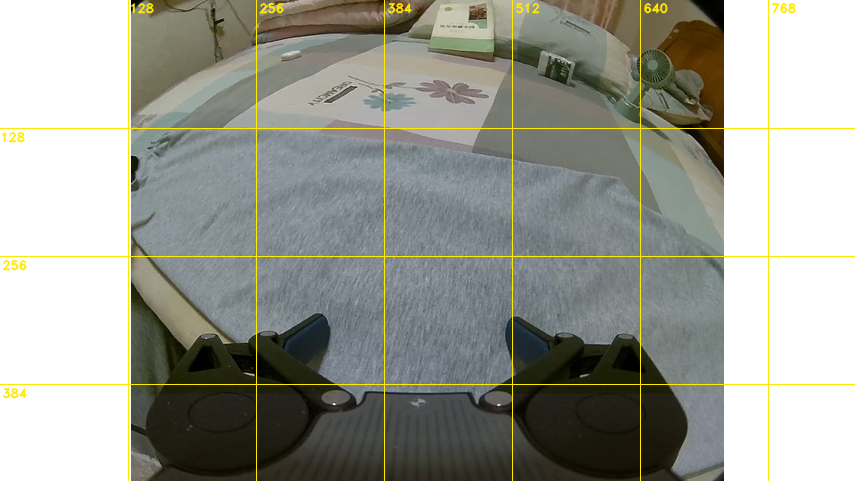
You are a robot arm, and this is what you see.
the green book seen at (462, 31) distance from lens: 53.8 centimeters.
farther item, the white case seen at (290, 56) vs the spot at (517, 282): The white case seen at (290, 56).
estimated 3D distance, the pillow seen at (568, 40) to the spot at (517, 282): 74.3 centimeters.
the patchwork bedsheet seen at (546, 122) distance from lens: 32.8 centimeters.
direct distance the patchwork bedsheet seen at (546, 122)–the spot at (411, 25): 77.2 centimeters.
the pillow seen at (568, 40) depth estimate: 47.8 centimeters.
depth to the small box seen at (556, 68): 46.5 centimeters.
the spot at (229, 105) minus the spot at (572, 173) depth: 12.4 centimeters.
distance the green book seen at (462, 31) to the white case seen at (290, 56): 45.5 centimeters.
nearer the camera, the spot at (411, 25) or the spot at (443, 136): The spot at (443, 136).
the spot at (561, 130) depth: 31.7 centimeters.
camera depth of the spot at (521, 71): 50.8 centimeters.
